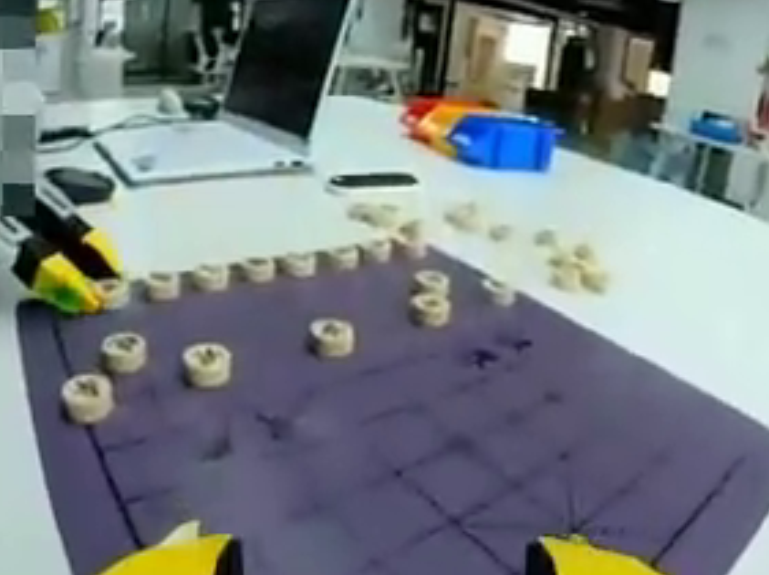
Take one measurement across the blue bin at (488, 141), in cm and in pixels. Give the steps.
Real size ≈ 18.3 cm
Edge pixels: (449, 139), (553, 147)
Apparent size = √((553 - 449)² + (147 - 139)²) = 104 px
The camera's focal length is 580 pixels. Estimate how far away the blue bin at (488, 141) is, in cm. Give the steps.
Distance from the camera = focal length · real size / apparent size = 580 · 18.3 / 104 = 102.1 cm
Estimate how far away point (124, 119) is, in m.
1.073
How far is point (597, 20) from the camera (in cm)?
499.8
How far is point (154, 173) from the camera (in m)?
0.660
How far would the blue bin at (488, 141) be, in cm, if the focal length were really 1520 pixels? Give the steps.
Distance from the camera = focal length · real size / apparent size = 1520 · 18.3 / 104 = 267.5 cm
